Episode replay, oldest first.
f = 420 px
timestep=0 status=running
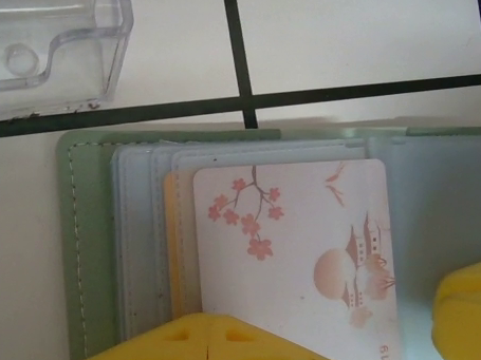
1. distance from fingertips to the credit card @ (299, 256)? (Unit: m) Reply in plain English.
About 0.030 m from the credit card @ (299, 256).
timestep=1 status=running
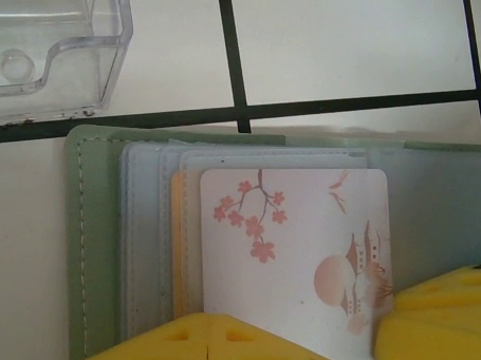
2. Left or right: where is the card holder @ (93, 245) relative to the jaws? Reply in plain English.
Left, that's it.
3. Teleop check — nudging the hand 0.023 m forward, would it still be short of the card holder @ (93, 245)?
no
